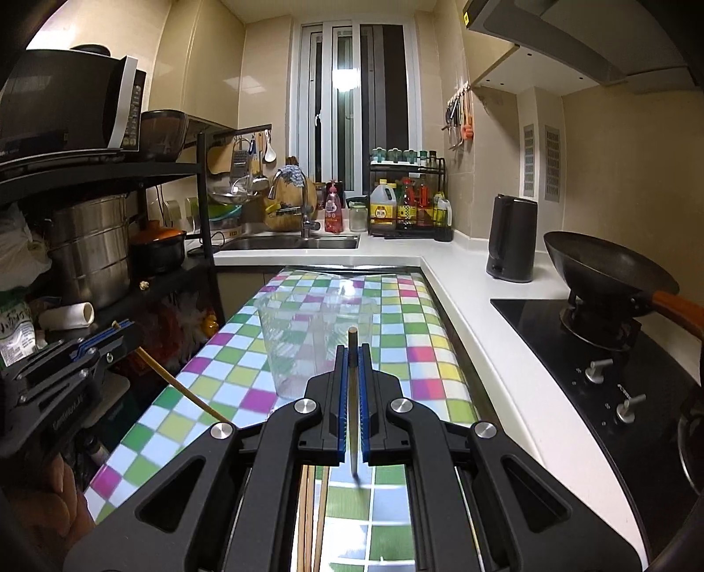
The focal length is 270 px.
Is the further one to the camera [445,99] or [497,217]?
[445,99]

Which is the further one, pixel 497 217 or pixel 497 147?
pixel 497 147

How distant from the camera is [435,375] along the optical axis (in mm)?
414

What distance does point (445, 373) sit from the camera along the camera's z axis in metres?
0.42

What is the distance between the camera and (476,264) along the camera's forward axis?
86.1cm

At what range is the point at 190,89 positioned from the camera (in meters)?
0.78

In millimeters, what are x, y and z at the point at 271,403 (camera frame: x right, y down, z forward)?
(-119, 171, 365)

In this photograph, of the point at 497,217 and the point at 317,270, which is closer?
the point at 497,217

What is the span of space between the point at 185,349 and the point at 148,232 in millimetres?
471

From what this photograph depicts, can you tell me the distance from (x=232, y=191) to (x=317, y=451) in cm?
146.0

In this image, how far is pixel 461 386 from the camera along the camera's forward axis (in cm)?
38.7

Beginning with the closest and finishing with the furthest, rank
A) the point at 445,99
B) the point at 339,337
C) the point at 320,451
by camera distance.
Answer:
the point at 320,451 → the point at 339,337 → the point at 445,99

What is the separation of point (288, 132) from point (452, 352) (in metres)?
1.44

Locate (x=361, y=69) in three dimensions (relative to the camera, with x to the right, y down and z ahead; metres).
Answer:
(0.061, -1.315, 1.224)

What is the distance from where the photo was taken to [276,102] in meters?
1.25

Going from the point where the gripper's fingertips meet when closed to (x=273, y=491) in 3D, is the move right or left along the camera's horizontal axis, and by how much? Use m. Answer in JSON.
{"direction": "left", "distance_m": 0.019}

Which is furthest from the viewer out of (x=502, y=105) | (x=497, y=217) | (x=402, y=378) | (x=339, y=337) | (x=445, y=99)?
(x=445, y=99)

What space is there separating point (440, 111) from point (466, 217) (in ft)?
2.33

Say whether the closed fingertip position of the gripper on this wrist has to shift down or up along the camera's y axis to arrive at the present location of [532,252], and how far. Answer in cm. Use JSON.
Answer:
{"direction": "up", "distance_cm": 14.3}

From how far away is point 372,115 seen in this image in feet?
4.38

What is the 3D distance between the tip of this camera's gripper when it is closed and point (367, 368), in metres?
0.03

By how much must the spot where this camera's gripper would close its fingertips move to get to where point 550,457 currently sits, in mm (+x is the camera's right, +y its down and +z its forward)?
(209, 142, 55)

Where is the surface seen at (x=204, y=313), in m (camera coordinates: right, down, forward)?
(-0.632, 0.107, 1.040)

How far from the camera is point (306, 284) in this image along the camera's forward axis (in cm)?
79.6

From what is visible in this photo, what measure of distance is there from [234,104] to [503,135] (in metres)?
1.42

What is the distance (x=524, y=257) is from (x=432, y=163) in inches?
31.93

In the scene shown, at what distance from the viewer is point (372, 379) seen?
0.10 meters
